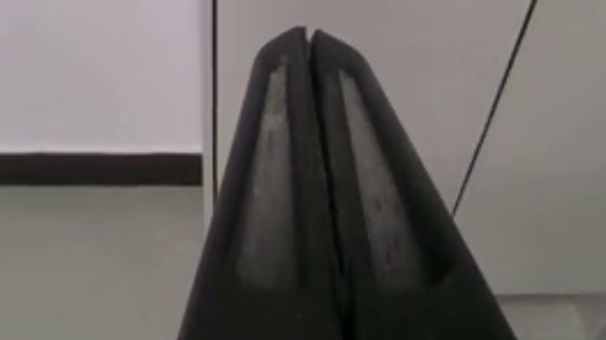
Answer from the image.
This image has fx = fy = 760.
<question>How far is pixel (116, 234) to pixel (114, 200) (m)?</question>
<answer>0.056m</answer>
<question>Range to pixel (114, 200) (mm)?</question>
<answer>1096mm</answer>
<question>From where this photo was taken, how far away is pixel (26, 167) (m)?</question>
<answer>1.066m</answer>
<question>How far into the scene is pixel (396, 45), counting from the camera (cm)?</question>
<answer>58.9cm</answer>
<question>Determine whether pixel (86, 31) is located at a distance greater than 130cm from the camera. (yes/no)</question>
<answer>No</answer>
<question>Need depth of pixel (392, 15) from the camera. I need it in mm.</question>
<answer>564mm</answer>
